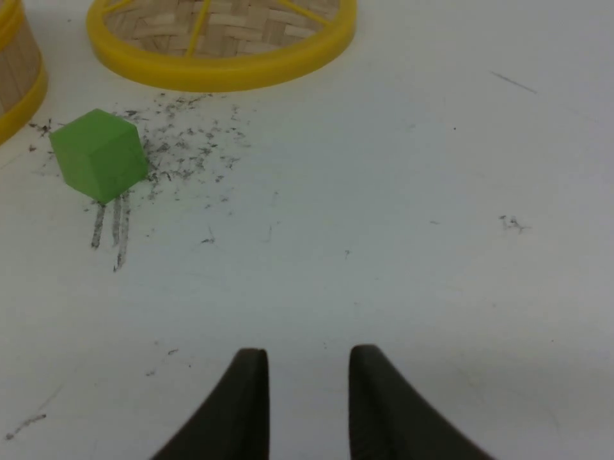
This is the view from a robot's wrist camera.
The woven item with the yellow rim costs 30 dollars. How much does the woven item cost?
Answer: 30 dollars
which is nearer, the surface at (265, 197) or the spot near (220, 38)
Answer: The surface at (265, 197) sits closer.
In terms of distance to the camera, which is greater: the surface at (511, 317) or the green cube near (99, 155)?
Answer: The green cube near (99, 155), by depth.
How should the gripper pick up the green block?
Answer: Close the fingers gently on two opposite flat sides of it.
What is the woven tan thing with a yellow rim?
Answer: It looks like a round woven basket or tray.
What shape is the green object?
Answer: The green object is a cube.
